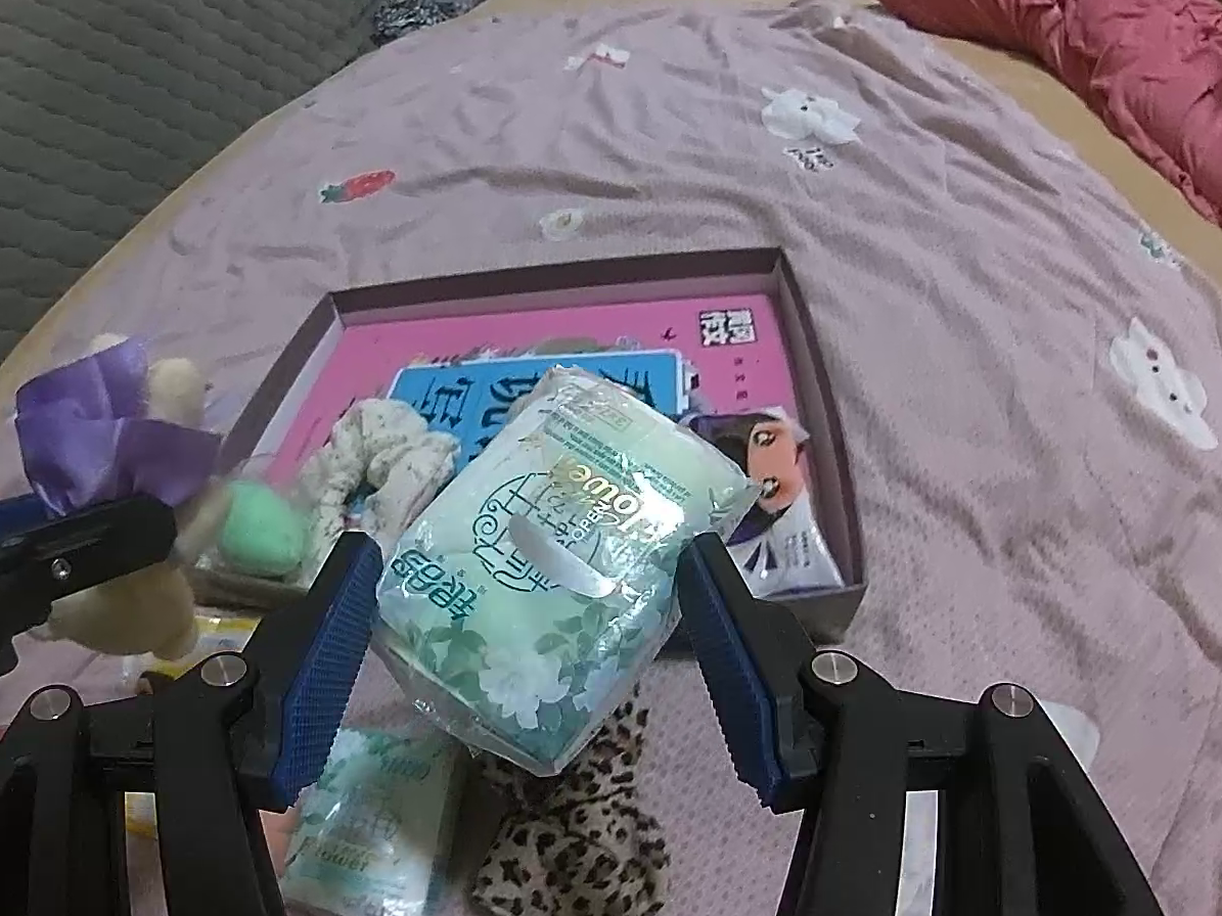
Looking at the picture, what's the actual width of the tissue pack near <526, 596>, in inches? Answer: 2.1 in.
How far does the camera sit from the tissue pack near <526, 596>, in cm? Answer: 11.3 cm.
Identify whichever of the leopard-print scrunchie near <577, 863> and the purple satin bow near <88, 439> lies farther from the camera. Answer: The leopard-print scrunchie.
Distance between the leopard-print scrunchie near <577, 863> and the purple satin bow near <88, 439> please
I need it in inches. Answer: 7.5 in.
